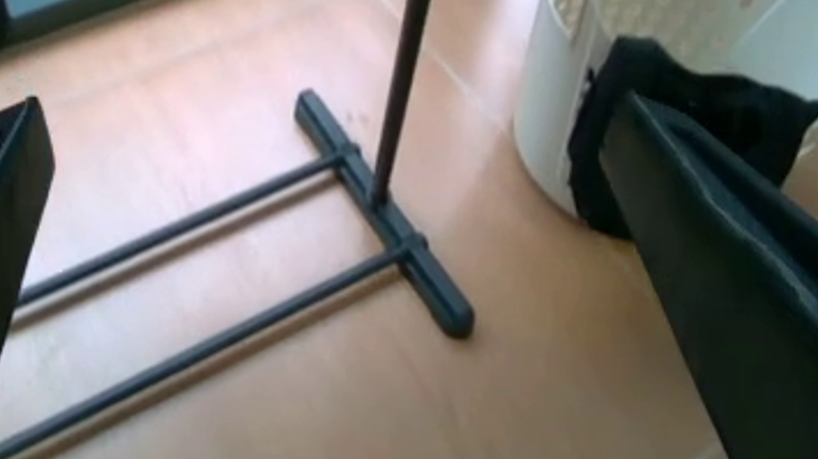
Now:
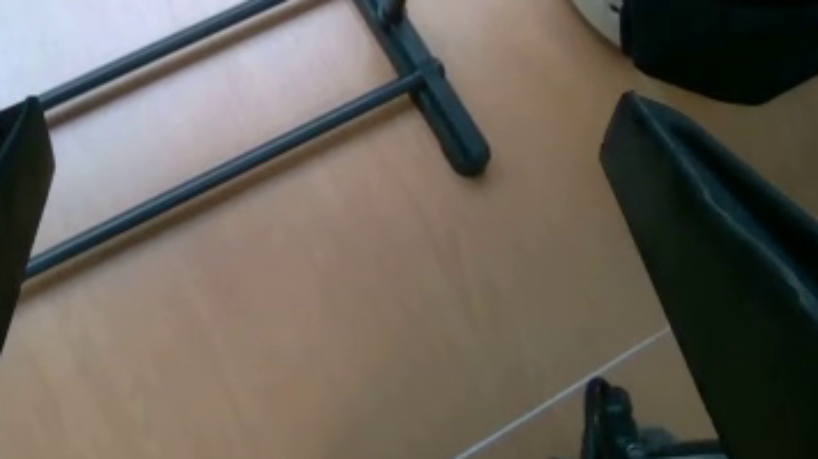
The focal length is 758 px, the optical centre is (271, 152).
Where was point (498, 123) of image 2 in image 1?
[480, 289]
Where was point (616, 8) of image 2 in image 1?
[568, 181]
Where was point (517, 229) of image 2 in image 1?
[506, 385]
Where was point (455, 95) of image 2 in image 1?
[438, 264]
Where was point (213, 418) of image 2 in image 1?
out of view
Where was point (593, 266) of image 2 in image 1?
[581, 419]
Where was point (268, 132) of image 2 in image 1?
[271, 301]
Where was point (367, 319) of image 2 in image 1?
out of view
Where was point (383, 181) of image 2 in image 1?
[378, 343]
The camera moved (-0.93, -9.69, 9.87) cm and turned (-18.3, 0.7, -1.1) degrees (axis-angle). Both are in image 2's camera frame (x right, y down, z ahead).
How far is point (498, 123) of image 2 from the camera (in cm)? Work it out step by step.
Same point in image 1: (480, 289)
Lens distortion: small
With the camera's turn undone = (480, 289) rotated by (18.3, -0.7, 1.1) degrees = (468, 49)
Disparity in y = 49 - 123 = -74 px
Pixels from centre = 49 - 152 = -103 px
Depth = (focal length * move down - pixels from centre * move ahead) / disparity = (758 * (-9.69) - (-103) * 9.87) / (-74) = (-7345.02 - (-1016.61)) / (-74) = -6328.41 / (-74) = 85.5 cm
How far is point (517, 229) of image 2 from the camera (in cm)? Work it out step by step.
Same point in image 1: (506, 385)
Lens distortion: small
With the camera's turn undone = (506, 385) rotated by (18.3, -0.7, 1.1) degrees = (484, 140)
Disparity in y = 140 - 229 = -89 px
Pixels from centre = 140 - 152 = -12 px
Depth = (focal length * move down - pixels from centre * move ahead) / disparity = (758 * (-9.69) - (-12) * 9.87) / (-89) = (-7345.02 - (-118.44)) / (-89) = -7226.58 / (-89) = 81.2 cm
